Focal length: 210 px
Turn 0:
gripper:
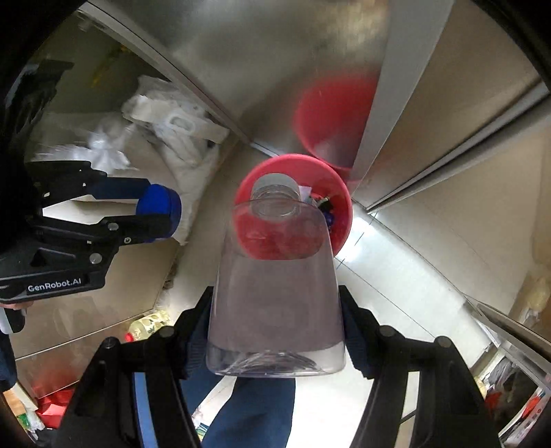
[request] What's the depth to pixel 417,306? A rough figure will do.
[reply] Close to 0.49 metres.
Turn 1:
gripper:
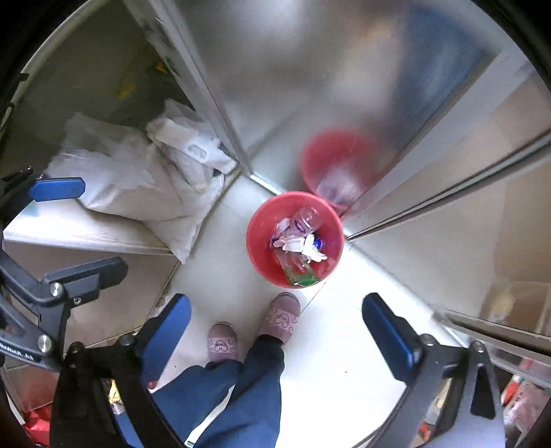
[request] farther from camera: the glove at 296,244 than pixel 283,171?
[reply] Yes
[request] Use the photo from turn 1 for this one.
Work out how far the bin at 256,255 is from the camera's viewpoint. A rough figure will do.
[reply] That's 0.49 metres.
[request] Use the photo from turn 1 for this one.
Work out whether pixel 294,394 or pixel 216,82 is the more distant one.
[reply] My answer is pixel 294,394.
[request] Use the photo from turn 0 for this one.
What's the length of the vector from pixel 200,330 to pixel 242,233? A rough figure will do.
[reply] 0.06 metres
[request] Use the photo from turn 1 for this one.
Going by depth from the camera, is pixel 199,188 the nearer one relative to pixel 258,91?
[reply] No
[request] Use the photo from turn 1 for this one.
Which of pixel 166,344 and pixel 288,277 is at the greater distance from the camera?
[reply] My answer is pixel 288,277.
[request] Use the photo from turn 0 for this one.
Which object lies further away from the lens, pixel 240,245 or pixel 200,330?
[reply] Pixel 240,245.
